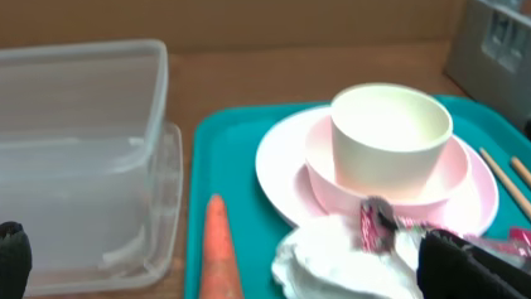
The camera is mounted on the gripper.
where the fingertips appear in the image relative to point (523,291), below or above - Above.
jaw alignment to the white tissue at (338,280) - Right 0.060 m, down 0.107 m.
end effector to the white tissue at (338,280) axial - 0.080 m.
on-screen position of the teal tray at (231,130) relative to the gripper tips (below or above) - Above.
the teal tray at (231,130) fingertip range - 0.332 m.
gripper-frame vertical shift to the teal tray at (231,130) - Down 0.144 m.
